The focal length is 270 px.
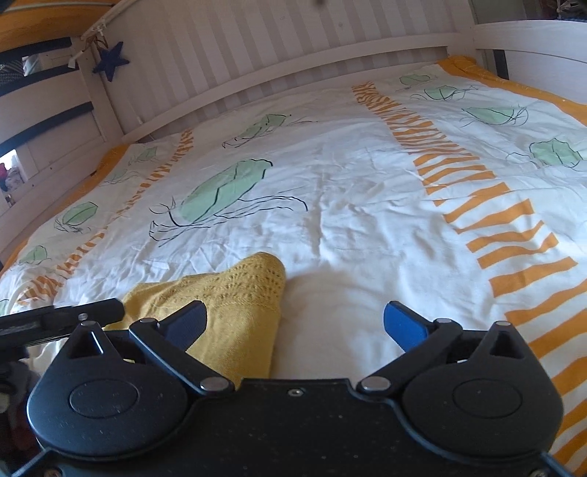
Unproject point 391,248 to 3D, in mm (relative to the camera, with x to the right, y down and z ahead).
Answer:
(89, 7, 248)

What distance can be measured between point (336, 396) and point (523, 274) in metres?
0.20

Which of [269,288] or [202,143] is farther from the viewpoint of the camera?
[202,143]

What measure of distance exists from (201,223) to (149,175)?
0.66 m

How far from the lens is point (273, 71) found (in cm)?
105.8

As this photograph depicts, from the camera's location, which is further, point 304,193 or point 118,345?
point 304,193

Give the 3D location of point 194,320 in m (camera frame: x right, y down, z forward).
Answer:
(-0.045, 0.035, 0.112)

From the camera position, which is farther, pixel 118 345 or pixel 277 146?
pixel 277 146

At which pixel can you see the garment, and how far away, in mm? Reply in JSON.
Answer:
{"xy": [234, 305], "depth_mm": 205}

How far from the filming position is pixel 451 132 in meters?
0.43

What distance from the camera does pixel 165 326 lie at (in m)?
0.09

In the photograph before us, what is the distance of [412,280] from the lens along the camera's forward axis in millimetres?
206

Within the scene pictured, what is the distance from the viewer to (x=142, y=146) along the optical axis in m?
1.20

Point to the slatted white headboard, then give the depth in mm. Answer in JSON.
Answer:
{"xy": [257, 48], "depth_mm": 1023}

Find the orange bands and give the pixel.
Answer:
(477,206)

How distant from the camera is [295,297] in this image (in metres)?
0.24

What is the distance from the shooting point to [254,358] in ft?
0.55

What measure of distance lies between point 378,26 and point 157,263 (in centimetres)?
125.5

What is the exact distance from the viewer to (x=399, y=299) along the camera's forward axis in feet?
0.64

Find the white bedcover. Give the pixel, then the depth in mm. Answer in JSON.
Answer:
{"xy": [348, 206], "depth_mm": 339}

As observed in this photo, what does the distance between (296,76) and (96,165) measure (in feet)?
3.56
